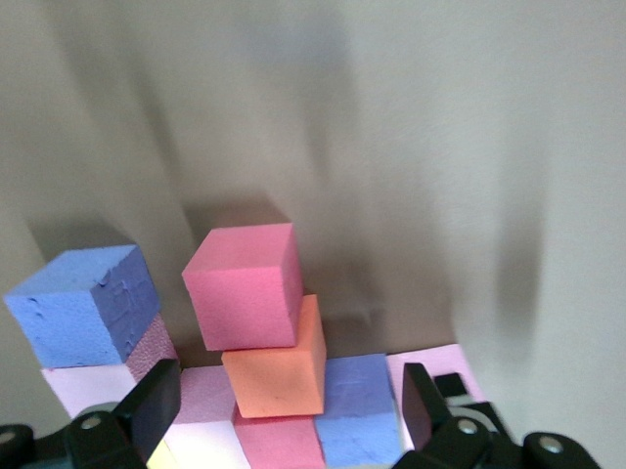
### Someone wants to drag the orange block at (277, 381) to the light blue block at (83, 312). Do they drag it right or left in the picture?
Left

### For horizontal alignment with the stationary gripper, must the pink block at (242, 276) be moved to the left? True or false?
False

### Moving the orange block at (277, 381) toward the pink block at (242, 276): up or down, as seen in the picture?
Up

